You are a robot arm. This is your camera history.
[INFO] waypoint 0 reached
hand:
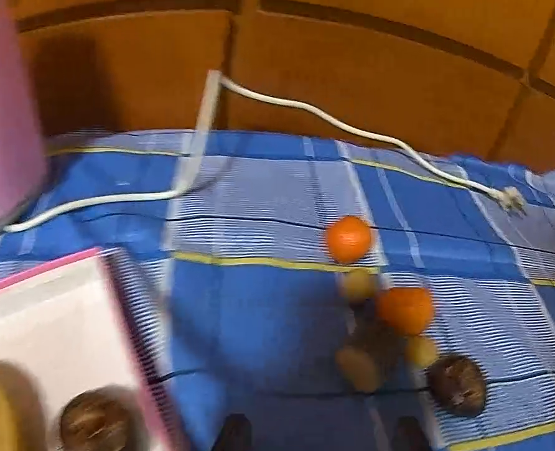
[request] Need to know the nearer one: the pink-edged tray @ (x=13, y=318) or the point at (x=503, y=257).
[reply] The pink-edged tray @ (x=13, y=318).
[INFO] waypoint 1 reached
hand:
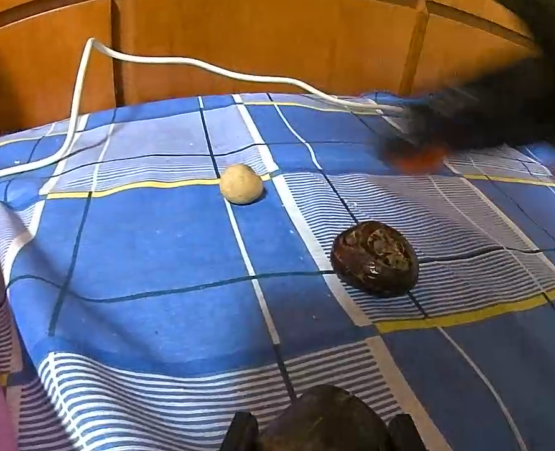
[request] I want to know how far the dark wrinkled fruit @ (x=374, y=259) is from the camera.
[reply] 17.8 centimetres.
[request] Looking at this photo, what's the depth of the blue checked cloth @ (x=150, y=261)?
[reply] 19.4 centimetres.
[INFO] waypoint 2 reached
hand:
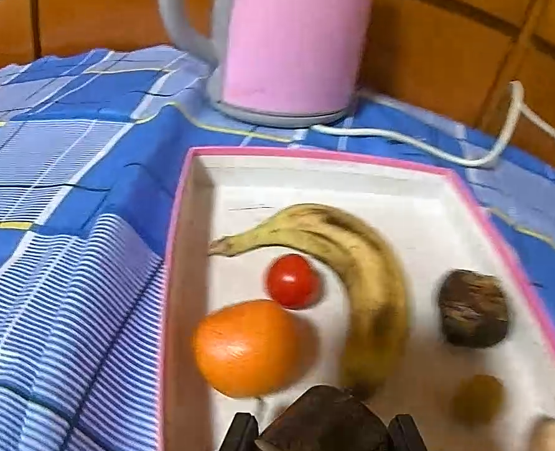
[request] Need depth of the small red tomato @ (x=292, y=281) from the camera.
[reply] 17.3 centimetres.
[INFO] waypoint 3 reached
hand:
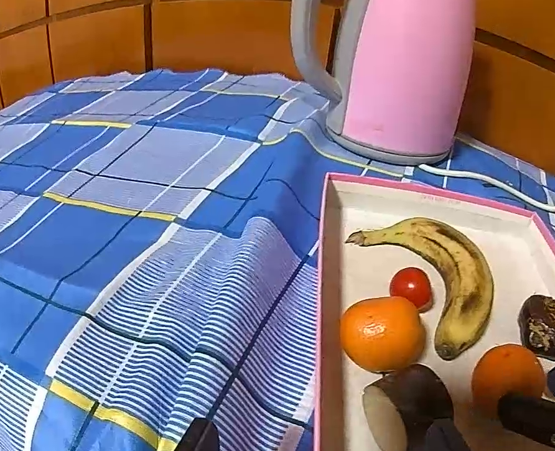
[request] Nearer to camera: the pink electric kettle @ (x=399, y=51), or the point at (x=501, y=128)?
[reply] The pink electric kettle @ (x=399, y=51).
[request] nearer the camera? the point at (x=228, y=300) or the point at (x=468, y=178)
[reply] The point at (x=228, y=300).
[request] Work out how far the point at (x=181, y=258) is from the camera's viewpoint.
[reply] 25.2 centimetres.
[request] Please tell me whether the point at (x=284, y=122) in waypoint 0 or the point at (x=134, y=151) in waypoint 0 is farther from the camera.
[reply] The point at (x=284, y=122) in waypoint 0.
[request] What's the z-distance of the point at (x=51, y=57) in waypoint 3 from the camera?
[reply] 81.8 centimetres.
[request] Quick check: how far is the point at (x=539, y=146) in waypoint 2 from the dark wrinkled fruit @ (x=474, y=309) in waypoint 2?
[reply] 41.6 centimetres.
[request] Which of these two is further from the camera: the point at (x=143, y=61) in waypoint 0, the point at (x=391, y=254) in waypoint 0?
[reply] The point at (x=143, y=61) in waypoint 0.
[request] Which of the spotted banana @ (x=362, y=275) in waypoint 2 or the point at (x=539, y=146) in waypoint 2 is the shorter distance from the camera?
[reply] The spotted banana @ (x=362, y=275) in waypoint 2.
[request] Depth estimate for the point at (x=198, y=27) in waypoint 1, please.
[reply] 41.4 centimetres.
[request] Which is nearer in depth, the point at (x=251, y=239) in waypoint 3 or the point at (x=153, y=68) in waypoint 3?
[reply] The point at (x=251, y=239) in waypoint 3.
